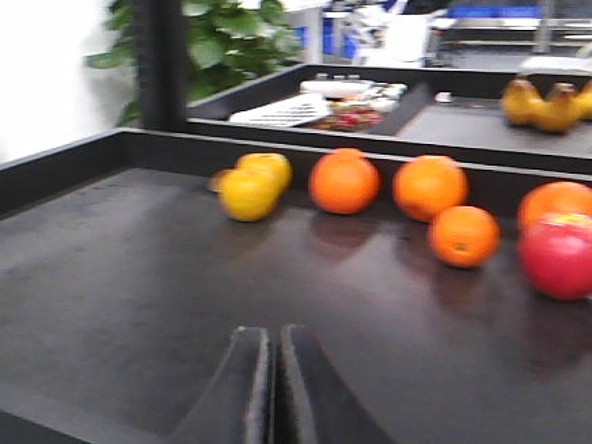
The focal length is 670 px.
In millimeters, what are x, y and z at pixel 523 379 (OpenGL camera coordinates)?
(201, -140, -610)

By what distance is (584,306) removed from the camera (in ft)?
2.409

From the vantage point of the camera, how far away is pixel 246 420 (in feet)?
0.280

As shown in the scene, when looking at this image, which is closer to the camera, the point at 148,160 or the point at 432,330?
the point at 432,330

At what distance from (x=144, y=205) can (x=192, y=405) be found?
0.527 metres

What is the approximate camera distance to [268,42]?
271.5 centimetres

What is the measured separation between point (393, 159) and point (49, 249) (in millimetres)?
511

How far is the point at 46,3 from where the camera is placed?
8.281 feet

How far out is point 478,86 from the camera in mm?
1727

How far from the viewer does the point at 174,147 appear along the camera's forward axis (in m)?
1.188

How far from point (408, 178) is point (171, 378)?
47.4 cm

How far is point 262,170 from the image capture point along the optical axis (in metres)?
0.996

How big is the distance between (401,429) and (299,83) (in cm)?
142.3

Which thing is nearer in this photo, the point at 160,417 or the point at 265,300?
the point at 160,417

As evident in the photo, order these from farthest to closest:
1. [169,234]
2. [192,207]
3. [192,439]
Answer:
[192,207] > [169,234] > [192,439]

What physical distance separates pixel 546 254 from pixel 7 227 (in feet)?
2.354

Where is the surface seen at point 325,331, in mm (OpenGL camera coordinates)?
(29, -112, -686)

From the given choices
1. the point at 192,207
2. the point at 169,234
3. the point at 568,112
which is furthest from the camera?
the point at 568,112

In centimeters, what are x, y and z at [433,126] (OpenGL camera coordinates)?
(30.1, 20.9, -148.3)

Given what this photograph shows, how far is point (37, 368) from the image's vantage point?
24.47 inches

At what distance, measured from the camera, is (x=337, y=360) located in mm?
636

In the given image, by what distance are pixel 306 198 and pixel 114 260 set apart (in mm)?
344

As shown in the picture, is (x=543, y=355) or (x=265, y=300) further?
(x=265, y=300)
